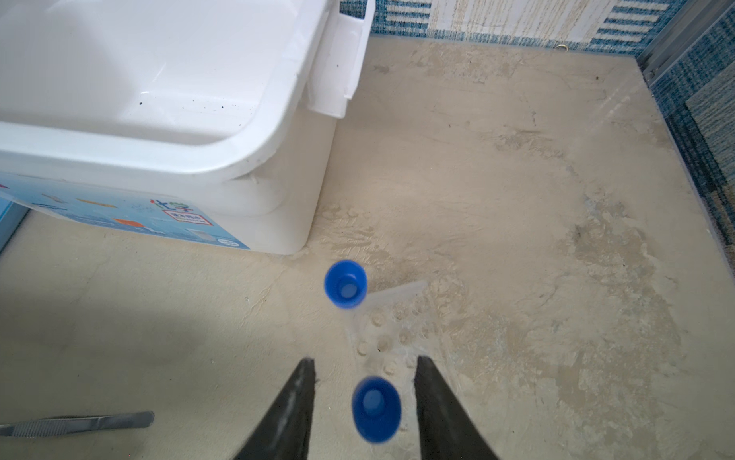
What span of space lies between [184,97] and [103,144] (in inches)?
11.87

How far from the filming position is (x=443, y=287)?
10.31 inches

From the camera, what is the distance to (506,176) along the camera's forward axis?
31.2 cm

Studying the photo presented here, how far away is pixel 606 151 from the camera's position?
0.328 m

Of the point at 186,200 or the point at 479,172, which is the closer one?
the point at 186,200

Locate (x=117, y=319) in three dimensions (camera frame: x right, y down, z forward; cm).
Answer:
(-23.1, 7.7, 24.8)

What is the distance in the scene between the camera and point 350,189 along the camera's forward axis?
0.304 meters

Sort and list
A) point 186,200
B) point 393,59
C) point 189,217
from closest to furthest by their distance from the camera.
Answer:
point 186,200, point 189,217, point 393,59

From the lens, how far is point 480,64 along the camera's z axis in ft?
1.275

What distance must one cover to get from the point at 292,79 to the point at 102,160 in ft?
0.276

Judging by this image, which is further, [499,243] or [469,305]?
[499,243]

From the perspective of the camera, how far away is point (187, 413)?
0.725 ft

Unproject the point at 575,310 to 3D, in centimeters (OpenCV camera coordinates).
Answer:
(19.5, 7.1, 25.5)

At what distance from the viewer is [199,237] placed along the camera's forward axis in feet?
0.786

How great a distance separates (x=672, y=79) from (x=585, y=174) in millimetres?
273

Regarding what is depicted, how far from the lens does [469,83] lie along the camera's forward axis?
0.373 metres

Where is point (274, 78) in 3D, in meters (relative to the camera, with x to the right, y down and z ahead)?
(-0.044, -0.067, 0.125)

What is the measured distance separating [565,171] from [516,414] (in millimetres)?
252

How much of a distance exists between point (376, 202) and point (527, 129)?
0.219m

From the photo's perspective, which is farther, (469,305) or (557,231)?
(557,231)

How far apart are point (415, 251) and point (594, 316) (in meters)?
0.173

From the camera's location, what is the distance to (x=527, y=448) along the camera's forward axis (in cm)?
21.4

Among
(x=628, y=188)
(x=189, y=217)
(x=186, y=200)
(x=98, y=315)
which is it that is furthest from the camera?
(x=628, y=188)
